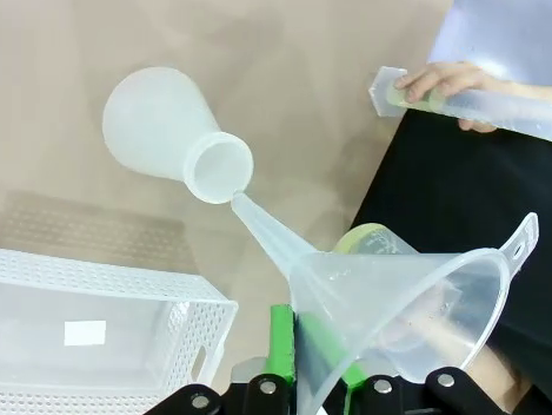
**Question:** Checking: how far is the surface at (467, 4) from my camera right now (centimeters)?
**Answer:** That's 179 cm.

**Question:** Is the separation between the surface at (445, 173) and the camera under 80 cm? Write 1 for yes and 0 for no.
**Answer:** 1

**Question:** Less than 20 cm between the lens and the surface at (212, 305)? Write 1 for yes and 0 for no.
**Answer:** 0

**Question:** please estimate depth for the surface at (15, 177)
Give it in centimeters.
**Answer:** It's roughly 35 cm from the lens.

**Question:** checking depth order, the surface at (219, 107) or the surface at (171, 322) nearer the camera?
**Answer:** Going with the surface at (219, 107).

**Question:** what is distance between the surface at (15, 177) and the surface at (171, 322)
Give it in centimeters.
**Answer:** My estimate is 26 cm.

**Question:** the depth at the surface at (485, 238) (centimeters)?
**Answer:** Looks like 50 cm.

**Question:** What's the length of the vector from the surface at (219, 107) to the surface at (485, 238) (centimeters)?
**Answer:** About 36 cm, straight-line.

